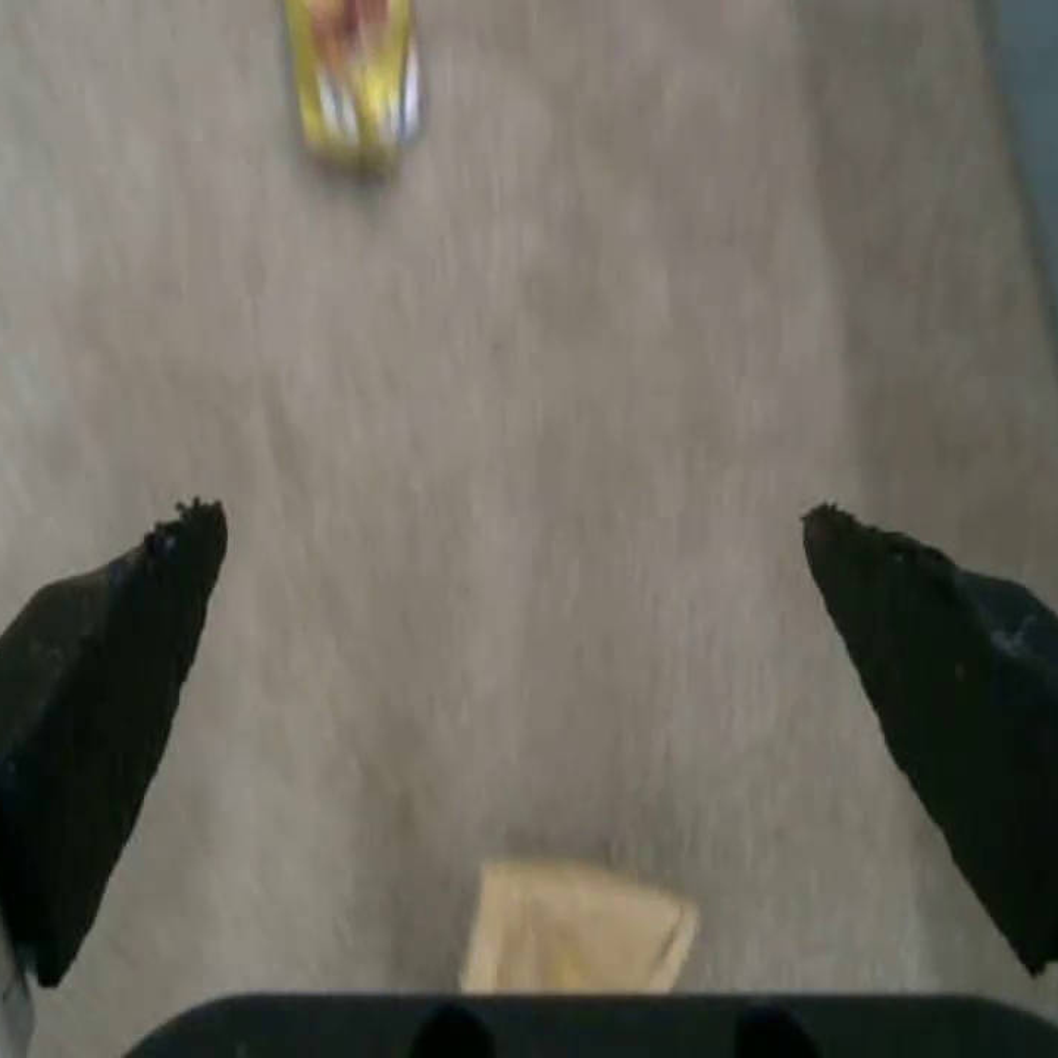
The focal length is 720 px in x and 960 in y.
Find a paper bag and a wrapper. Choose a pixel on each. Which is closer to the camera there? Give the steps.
Paper bag: pixel (578, 926), depth ≈ 23.6 cm
Wrapper: pixel (353, 72), depth ≈ 38.7 cm
Comparison: 23.6 < 38.7
Closer to the camera: paper bag
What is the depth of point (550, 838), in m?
0.30
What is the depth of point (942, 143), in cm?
41.9
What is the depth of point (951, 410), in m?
0.37
